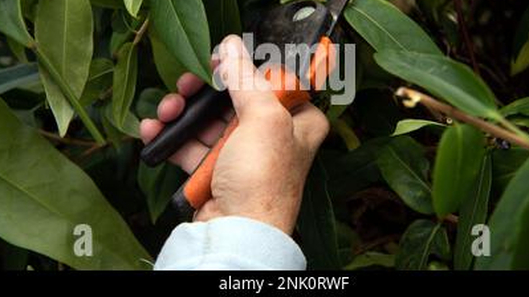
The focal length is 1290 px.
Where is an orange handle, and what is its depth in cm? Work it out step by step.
Pixel: (285, 98)
Edges: (184, 196), (332, 45)
Apparent span = sqrt((332 - 184)^2 + (196 - 45)^2) = 211 px
Real span: about 14.1 cm
Depth = focal length * real span / apparent span = 1290 * 14.1 / 211 = 86.2 cm
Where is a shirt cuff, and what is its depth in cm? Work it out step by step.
Pixel: (230, 247)
Edges: (163, 245), (301, 251)
Apparent span = sqrt((301 - 163)^2 + (251 - 245)^2) = 138 px
Real span: about 8.6 cm
Depth = focal length * real span / apparent span = 1290 * 8.6 / 138 = 80.4 cm
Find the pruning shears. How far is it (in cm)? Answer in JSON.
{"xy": [305, 72], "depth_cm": 85.4}
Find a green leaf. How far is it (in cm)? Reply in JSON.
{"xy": [64, 44], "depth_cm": 87.9}
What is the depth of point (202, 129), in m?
0.921
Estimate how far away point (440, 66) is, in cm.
76.1
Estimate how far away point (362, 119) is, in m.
1.000
